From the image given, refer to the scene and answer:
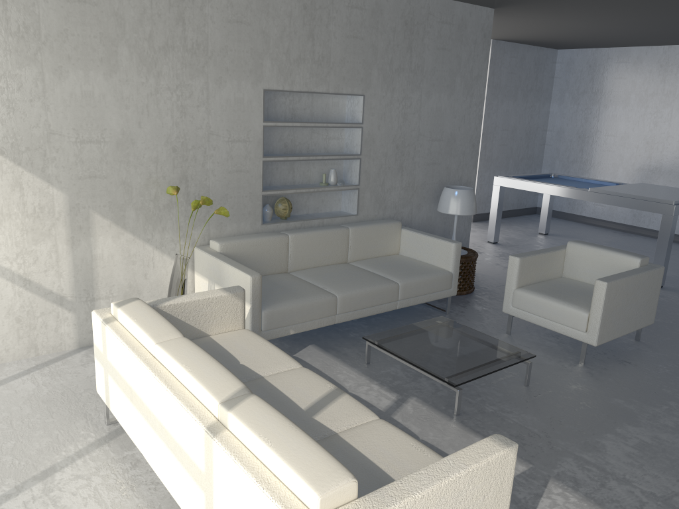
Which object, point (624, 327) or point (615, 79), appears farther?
point (615, 79)

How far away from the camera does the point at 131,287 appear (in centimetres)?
391

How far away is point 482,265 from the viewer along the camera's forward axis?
6.22 meters

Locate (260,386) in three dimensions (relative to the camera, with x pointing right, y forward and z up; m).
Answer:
(-0.35, 2.61, -0.59)

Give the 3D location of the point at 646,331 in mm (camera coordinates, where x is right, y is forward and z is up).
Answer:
(2390, 4574, -596)

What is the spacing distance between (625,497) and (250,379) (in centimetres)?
174

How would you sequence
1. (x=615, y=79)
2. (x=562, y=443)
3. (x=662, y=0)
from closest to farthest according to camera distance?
1. (x=562, y=443)
2. (x=662, y=0)
3. (x=615, y=79)

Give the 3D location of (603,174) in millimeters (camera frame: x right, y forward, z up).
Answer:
(3799, 8475, 1152)

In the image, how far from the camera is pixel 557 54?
8812 mm

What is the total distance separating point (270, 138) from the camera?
179 inches

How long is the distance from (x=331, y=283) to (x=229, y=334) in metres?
1.11

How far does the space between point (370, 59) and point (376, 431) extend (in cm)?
327

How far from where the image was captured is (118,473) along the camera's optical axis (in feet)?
8.45

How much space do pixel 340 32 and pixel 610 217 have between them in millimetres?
5710

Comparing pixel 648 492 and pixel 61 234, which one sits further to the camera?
pixel 61 234

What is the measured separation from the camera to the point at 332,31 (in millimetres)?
4404

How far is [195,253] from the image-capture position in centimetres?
407

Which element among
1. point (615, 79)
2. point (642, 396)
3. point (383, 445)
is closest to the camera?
point (383, 445)

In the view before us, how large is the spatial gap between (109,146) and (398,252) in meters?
2.48

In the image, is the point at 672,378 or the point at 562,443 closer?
the point at 562,443

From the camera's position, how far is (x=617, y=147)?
27.1ft

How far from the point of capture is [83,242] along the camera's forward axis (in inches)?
144

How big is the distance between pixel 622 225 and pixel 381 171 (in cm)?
494
